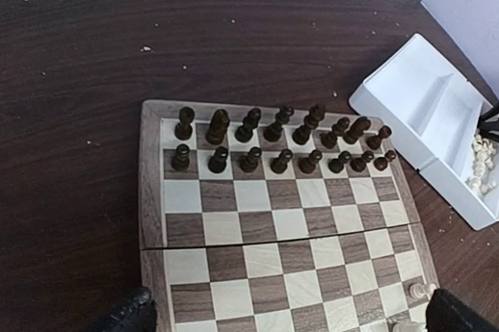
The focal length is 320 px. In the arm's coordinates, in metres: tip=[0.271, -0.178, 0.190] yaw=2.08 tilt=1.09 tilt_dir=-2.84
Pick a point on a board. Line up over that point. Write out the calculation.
Board: at (290, 268)
Spot straight below the gripper: (215, 328)
Offset right in the image ≈ 0.058 m
Offset up in the image ≈ 0.056 m
Image right, in the arm's axes = (cos(yaw), sin(yaw)) = (cos(2.08), sin(2.08)) = (-0.487, 0.873)
Image up, in the arm's axes = (-sin(yaw), cos(yaw)) = (-0.873, -0.487)
Move = offset right × image right + offset up × image up = 0.058 × (-0.487, 0.873) + 0.056 × (-0.873, -0.487) = (-0.077, 0.023) m
Target = tip + move = (0.271, -0.178) + (-0.077, 0.023) = (0.194, -0.155) m
Length of the move = √((-0.077)² + 0.023²) = 0.080 m
Already lined up (within 0.02 m)? 0.080 ≥ 0.02, so no
